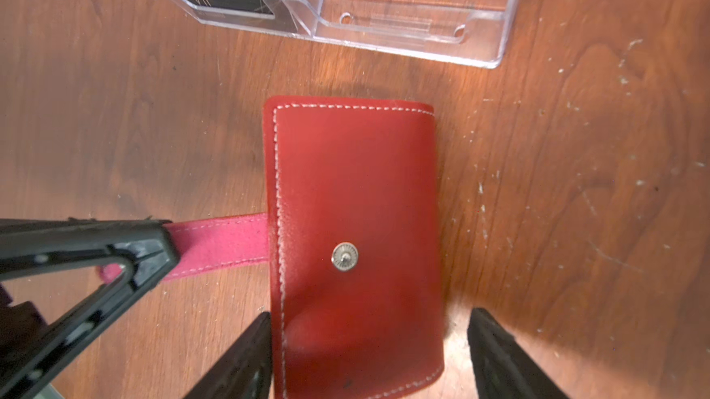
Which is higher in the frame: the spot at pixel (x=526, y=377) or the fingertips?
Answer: The fingertips.
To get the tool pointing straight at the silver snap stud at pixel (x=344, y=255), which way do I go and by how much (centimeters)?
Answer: 0.8 centimeters left / 2.2 centimeters up.
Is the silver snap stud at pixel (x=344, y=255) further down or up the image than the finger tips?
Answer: Up.
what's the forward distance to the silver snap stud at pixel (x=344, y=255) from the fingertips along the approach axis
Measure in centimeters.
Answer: Around 0.8 centimeters.
